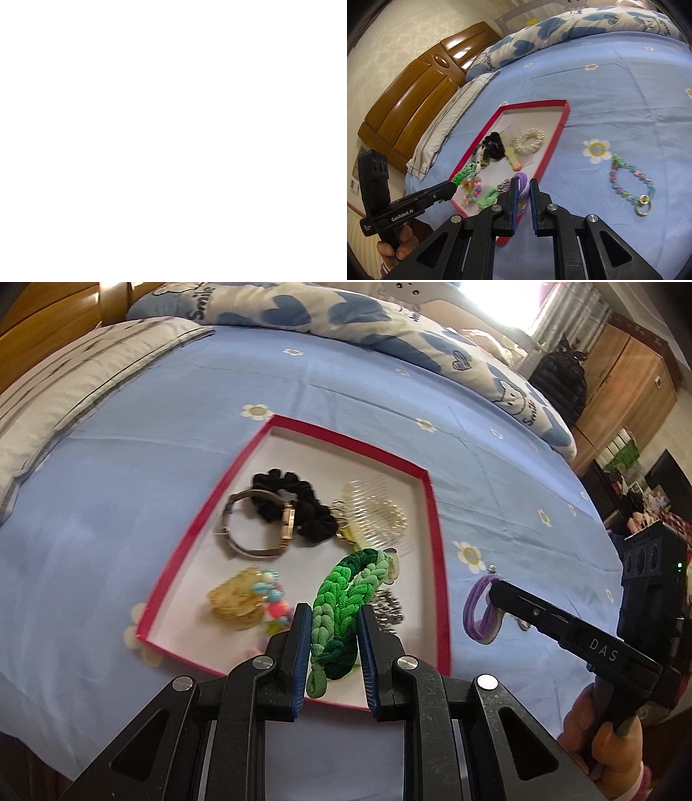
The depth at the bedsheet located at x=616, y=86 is 23 cm.
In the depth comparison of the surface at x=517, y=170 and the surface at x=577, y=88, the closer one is the surface at x=517, y=170.
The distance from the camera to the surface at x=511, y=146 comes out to 26 cm.
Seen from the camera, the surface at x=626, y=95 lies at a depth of 20 cm.
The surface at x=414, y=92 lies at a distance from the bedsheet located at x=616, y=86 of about 113 cm.
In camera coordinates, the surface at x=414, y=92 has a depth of 67 cm.
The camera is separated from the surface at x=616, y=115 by 19 cm.
